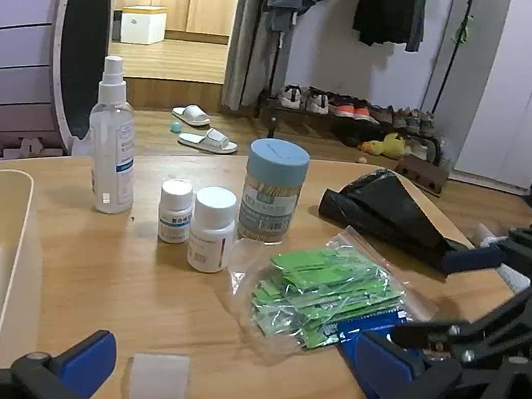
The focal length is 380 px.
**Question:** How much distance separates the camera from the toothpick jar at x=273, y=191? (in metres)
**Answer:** around 0.299 metres

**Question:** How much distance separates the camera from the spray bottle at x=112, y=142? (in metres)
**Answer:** around 0.290 metres

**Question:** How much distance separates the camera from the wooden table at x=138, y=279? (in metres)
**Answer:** around 0.275 metres

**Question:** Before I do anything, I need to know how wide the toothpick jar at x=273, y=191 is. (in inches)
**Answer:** around 1.8 inches

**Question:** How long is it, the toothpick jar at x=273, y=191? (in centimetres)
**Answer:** around 8.9 centimetres

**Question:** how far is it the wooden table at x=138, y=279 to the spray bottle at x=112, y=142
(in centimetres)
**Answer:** around 11.4 centimetres

